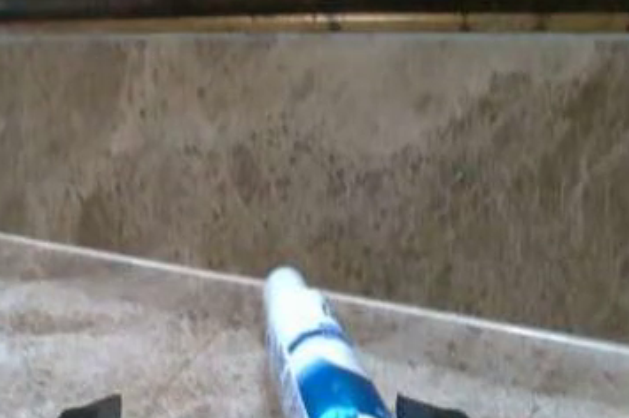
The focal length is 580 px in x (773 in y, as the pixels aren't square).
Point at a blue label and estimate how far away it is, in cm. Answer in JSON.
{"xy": [337, 395], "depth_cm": 22.2}
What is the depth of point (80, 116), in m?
0.419
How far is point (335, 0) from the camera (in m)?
0.326
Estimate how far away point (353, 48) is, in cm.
32.9
